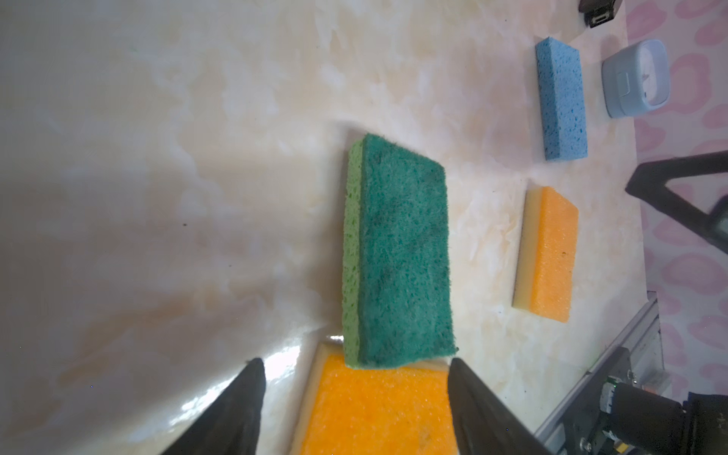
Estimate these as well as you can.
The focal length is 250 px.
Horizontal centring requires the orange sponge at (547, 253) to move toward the left.
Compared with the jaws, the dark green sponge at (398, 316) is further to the right in the image.
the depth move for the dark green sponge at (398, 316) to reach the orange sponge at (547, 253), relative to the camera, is farther
